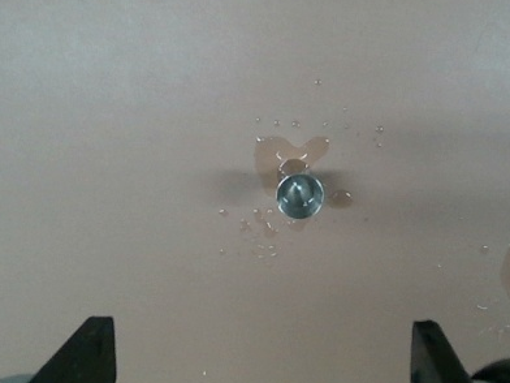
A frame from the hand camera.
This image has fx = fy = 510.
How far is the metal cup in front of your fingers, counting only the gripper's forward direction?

~35.6 cm

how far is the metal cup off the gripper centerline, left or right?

1.4 cm to the right

